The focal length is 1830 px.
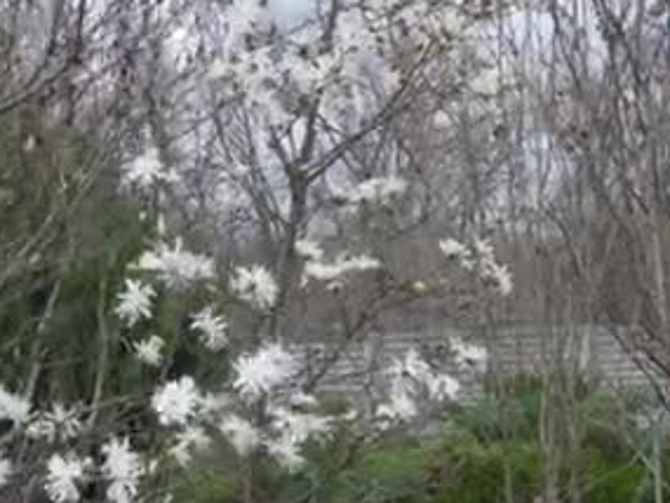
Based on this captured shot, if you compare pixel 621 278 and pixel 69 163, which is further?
pixel 621 278

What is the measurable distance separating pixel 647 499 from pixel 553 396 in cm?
72

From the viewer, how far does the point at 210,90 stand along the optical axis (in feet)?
19.9

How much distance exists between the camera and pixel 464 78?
6785 millimetres

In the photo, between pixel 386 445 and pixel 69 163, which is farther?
pixel 386 445

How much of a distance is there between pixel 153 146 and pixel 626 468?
287 cm

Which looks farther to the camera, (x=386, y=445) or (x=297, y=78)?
(x=386, y=445)

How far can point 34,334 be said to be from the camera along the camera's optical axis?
5292 millimetres

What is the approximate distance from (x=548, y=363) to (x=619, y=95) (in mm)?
1653

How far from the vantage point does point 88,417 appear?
4528 mm

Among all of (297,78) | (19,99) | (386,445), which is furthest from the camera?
(386,445)

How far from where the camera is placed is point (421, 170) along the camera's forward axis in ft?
23.2

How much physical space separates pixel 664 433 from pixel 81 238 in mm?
2636

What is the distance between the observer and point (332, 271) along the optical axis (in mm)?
5595

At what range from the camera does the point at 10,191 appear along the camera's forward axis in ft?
15.9

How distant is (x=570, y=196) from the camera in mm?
6622

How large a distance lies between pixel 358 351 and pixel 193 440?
84.2 inches

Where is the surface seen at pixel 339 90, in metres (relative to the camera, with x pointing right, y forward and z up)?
(0.01, 5.87, 0.52)

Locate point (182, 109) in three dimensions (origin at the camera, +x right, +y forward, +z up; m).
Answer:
(-0.52, 6.20, 0.48)

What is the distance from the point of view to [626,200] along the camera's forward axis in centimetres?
578

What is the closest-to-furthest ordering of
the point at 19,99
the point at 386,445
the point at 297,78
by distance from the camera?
the point at 19,99
the point at 297,78
the point at 386,445

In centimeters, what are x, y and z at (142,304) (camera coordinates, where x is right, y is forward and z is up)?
(-49, 466, -14)

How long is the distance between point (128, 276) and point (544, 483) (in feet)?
7.29
